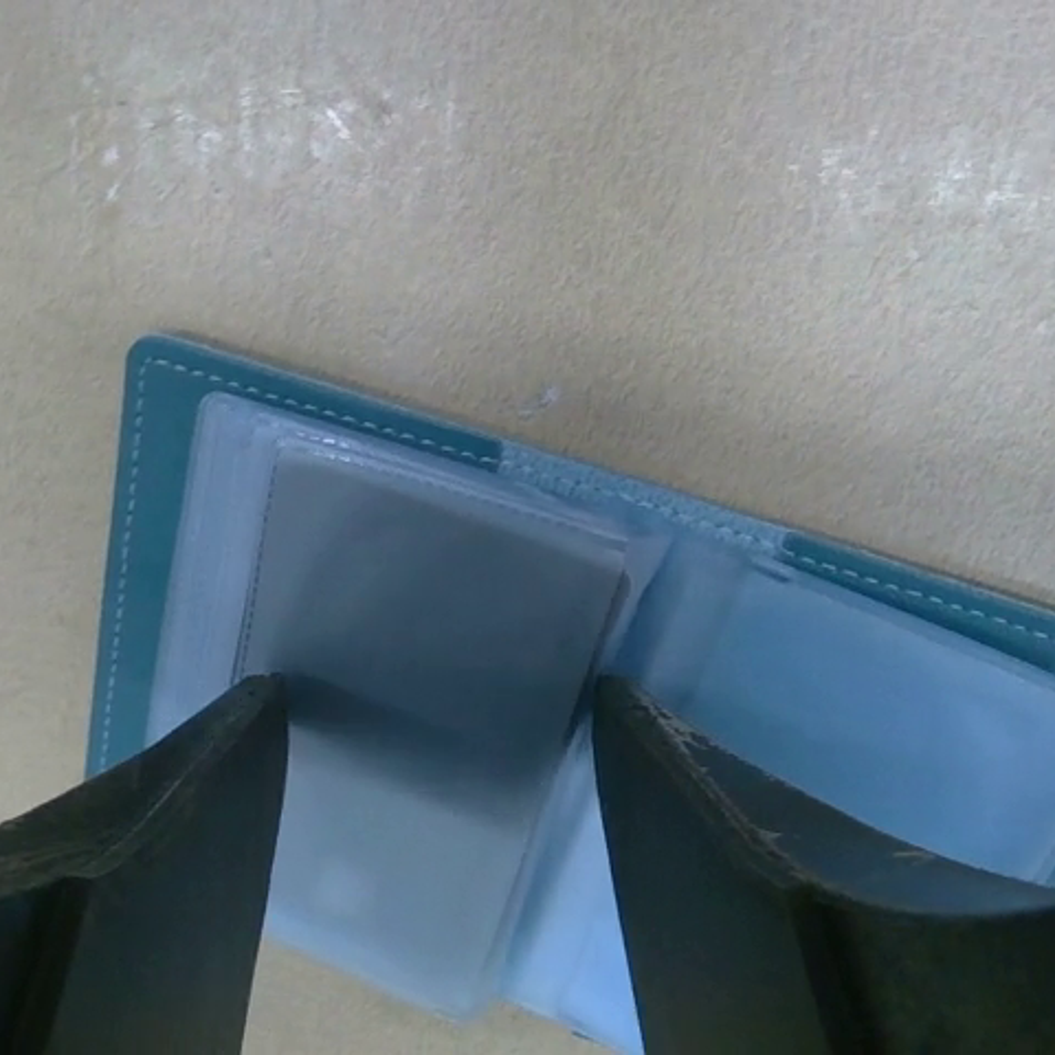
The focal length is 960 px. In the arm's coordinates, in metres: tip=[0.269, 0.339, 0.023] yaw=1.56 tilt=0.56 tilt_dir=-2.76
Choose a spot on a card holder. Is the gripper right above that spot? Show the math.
Card holder: at (146, 471)
Where the gripper would land: (441, 709)
Error right in the image ≈ -0.048 m
Error up in the image ≈ 0.034 m
Image right, in the arm's axes = (cos(yaw), sin(yaw)) = (cos(1.56), sin(1.56)) = (0.011, 1.000)
Image up, in the arm's axes = (-sin(yaw), cos(yaw)) = (-1.000, 0.011)
Move = error right · image right + error up · image up = -0.048 · (0.011, 1.000) + 0.034 · (-1.000, 0.011) = (-0.035, -0.048) m
Goal = tip + move = (0.269, 0.339) + (-0.035, -0.048) = (0.234, 0.291) m
Length of the move = √((-0.035)² + (-0.048)²) = 0.059 m
Lined up (within 0.02 m)? 0.059 ≥ 0.02, so no
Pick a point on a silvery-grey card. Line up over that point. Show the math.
Silvery-grey card: at (436, 607)
Where the gripper would land: (441, 709)
Error right in the image ≈ -0.001 m
Error up in the image ≈ 0.017 m
Image right, in the arm's axes = (cos(yaw), sin(yaw)) = (cos(1.56), sin(1.56)) = (0.011, 1.000)
Image up, in the arm's axes = (-sin(yaw), cos(yaw)) = (-1.000, 0.011)
Move = error right · image right + error up · image up = -0.001 · (0.011, 1.000) + 0.017 · (-1.000, 0.011) = (-0.017, -0.001) m
Goal = tip + move = (0.269, 0.339) + (-0.017, -0.001) = (0.252, 0.338) m
Length of the move = √((-0.017)² + (-0.001)²) = 0.017 m
Lined up to begin with (within 0.02 m)? 0.017 < 0.02, so yes
